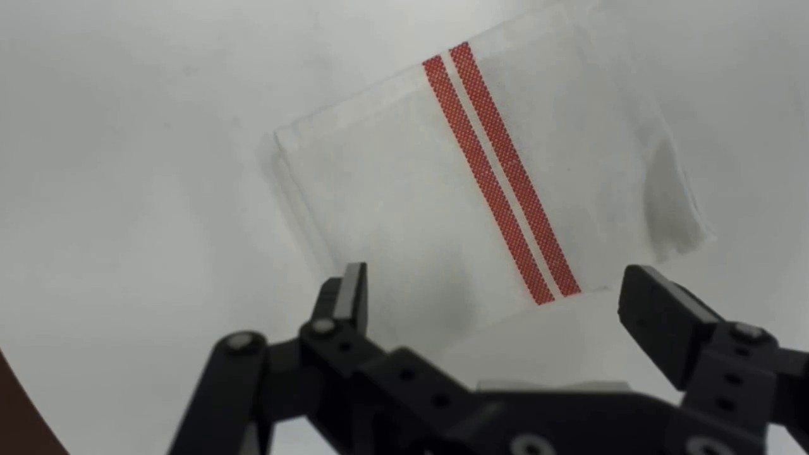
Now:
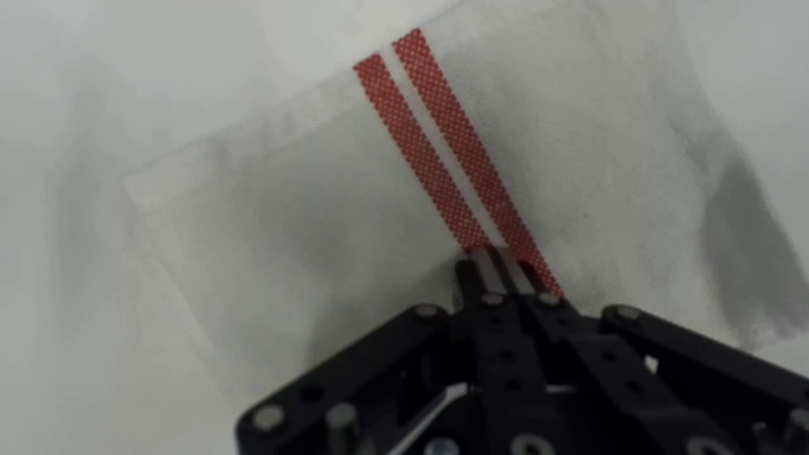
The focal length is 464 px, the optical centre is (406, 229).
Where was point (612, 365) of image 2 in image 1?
on the gripper
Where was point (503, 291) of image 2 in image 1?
on the gripper
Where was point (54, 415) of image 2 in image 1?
[392, 172]
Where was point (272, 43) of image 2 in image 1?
out of view
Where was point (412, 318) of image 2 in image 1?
on the gripper
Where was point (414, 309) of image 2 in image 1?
on the gripper
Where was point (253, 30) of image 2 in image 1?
out of view
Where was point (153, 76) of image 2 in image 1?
out of view
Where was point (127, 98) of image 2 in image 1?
out of view
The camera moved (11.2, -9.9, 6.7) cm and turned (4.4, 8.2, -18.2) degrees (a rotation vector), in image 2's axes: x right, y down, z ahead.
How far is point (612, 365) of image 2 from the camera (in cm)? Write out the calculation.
Match in image 1: it moves with the camera, so can't triangulate
Depth by eye ≈ 9.6 cm
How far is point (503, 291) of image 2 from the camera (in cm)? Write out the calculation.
Match in image 1: it moves with the camera, so can't triangulate
Depth by eye ≈ 13.8 cm
